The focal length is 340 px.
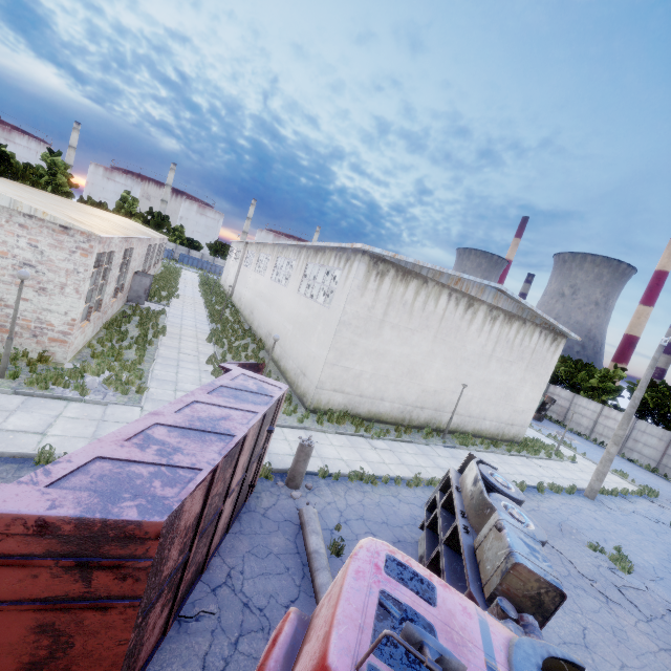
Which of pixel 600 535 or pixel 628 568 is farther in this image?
pixel 600 535

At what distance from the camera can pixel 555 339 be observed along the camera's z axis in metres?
21.8

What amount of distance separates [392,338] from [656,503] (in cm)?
1992

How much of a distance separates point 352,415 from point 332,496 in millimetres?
6922

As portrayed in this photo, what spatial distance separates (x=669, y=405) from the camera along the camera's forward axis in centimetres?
3234

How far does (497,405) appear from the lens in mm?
21219

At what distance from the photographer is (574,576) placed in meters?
10.4

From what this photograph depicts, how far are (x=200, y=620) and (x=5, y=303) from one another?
40.5 ft

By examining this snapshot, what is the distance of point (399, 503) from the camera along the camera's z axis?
11.1 meters

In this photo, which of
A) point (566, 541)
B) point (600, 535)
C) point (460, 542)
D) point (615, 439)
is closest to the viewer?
point (460, 542)

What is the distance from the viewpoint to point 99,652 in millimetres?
3580

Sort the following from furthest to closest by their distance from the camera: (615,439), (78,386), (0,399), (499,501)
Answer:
(615,439) → (78,386) → (0,399) → (499,501)

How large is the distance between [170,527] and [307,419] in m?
11.5

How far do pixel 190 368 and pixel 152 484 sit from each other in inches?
530

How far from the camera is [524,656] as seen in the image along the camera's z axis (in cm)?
342

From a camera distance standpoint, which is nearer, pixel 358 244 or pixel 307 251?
pixel 358 244

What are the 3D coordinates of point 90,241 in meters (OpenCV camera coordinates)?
(-8.78, -3.37, 12.04)

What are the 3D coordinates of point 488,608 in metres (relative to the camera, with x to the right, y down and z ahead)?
(2.28, 4.08, 5.02)

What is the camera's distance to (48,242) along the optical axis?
1159cm

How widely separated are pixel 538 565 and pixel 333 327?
38.2 feet

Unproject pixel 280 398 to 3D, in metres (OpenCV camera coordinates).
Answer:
(-1.34, 1.54, 8.17)

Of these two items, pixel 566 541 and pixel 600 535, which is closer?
pixel 566 541

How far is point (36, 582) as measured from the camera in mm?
3209
